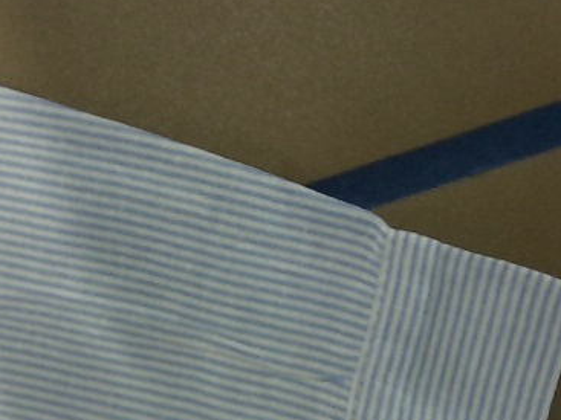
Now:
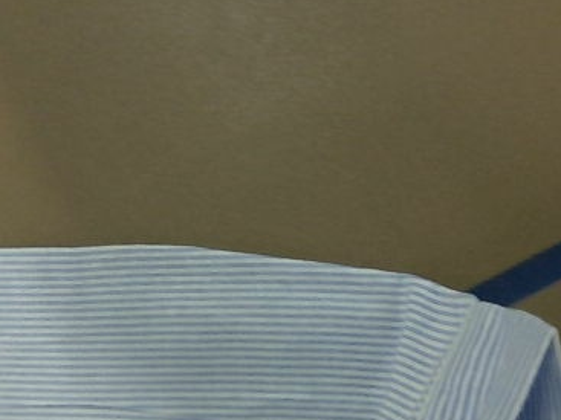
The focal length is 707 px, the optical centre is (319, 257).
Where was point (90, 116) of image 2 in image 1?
out of view
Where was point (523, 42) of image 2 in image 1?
out of view
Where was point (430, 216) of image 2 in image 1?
[272, 84]
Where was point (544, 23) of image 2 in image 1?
out of view
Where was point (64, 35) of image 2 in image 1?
out of view
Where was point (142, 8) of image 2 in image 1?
out of view
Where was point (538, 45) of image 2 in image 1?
out of view
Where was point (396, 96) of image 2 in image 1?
out of view
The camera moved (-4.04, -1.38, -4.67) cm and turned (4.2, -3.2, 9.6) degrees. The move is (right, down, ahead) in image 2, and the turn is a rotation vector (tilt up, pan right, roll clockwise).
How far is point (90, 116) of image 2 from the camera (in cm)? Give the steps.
Same point in image 1: out of view, so can't triangulate
Depth ~ 22.6 cm
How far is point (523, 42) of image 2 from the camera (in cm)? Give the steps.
Same point in image 1: out of view, so can't triangulate
Depth ~ 21.2 cm
